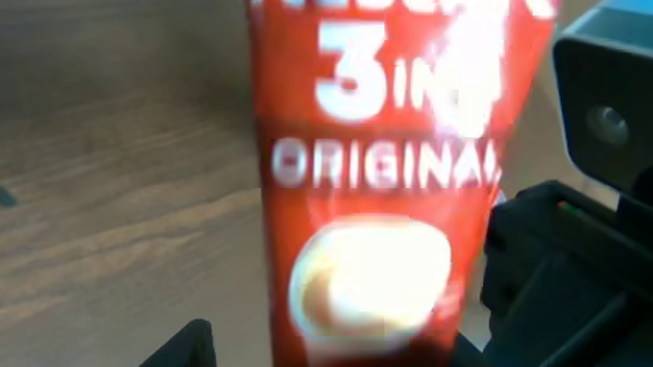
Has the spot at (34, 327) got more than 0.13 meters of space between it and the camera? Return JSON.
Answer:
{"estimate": true}
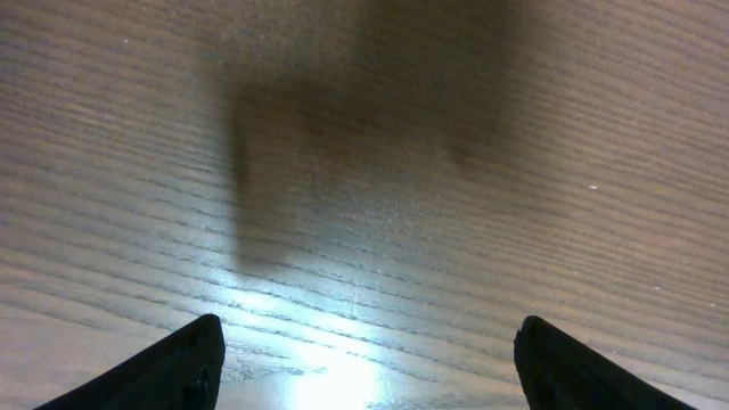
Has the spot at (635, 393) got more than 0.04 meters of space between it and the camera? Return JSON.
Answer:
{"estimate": true}
